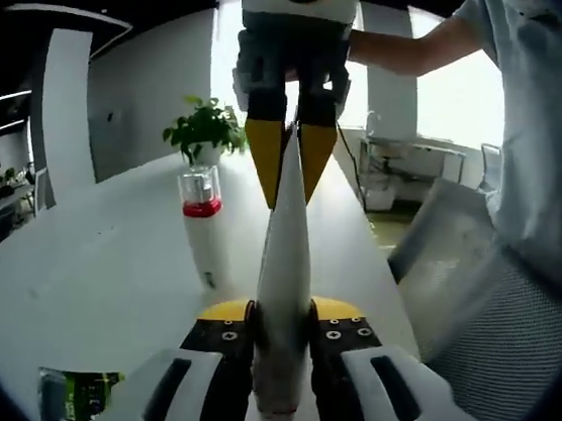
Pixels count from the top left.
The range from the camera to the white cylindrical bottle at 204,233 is 0.22 m.
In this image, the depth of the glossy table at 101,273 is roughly 0.27 m.
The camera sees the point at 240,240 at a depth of 0.39 m.
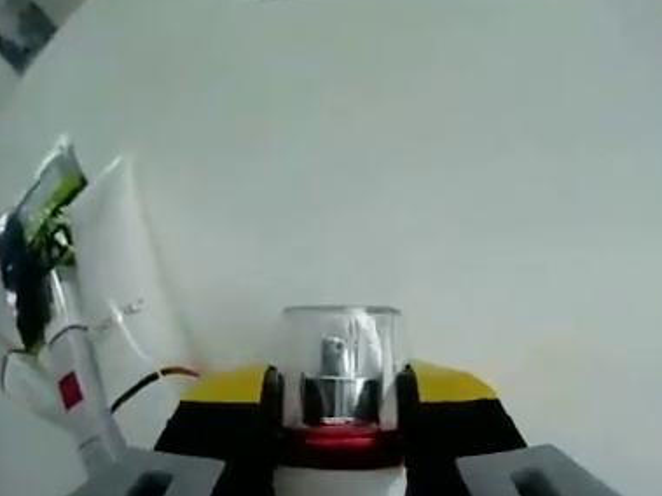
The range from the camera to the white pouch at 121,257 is 0.16 m.
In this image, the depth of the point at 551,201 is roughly 0.14 m.
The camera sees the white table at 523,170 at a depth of 0.15 m.
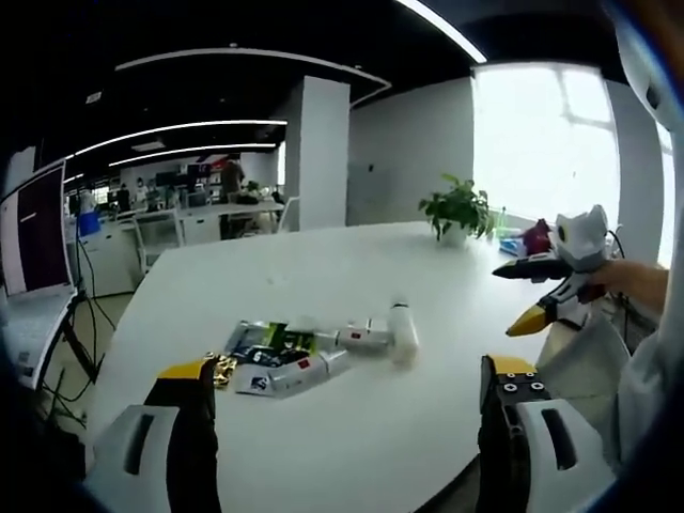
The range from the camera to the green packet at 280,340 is 0.37 m.
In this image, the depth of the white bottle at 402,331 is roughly 0.35 m.
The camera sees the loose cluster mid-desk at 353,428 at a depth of 0.22 m.
